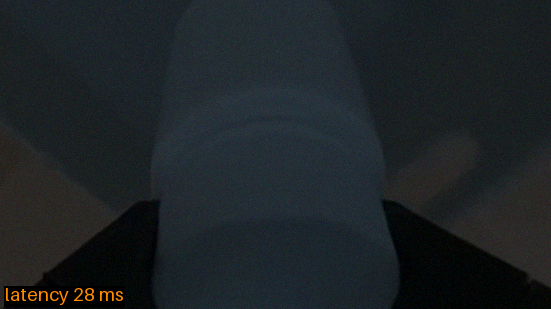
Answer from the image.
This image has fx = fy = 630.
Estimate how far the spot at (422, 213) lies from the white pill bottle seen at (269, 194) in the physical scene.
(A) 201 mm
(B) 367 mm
A
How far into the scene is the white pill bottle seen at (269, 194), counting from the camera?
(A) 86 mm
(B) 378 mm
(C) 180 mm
A
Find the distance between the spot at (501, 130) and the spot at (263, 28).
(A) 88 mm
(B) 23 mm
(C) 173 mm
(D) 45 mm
C
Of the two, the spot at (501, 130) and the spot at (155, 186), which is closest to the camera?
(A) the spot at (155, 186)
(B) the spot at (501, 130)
A
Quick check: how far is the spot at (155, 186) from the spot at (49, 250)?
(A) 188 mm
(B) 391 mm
A
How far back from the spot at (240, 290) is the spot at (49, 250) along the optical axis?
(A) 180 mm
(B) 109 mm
A
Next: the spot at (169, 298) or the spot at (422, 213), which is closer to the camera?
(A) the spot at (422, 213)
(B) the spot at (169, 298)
B
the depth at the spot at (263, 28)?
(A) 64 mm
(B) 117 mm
B
